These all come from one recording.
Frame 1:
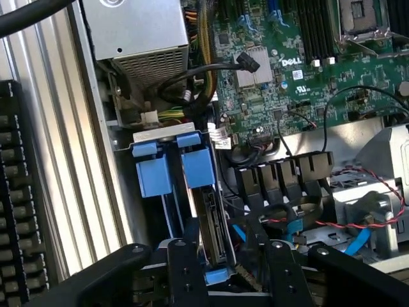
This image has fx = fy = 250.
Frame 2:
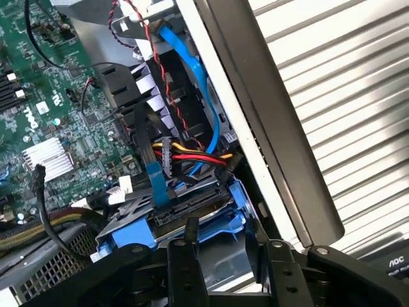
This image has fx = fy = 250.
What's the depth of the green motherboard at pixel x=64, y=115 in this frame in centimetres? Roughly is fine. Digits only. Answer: 31
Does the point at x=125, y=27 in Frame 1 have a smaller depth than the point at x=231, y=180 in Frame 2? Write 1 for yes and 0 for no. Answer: 1
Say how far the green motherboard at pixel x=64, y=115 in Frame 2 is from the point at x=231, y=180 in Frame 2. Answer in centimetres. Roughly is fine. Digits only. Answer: 23
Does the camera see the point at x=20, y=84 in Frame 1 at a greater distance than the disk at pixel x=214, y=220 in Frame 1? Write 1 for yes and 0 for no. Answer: 1
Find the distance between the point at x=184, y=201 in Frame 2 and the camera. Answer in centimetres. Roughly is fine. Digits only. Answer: 19
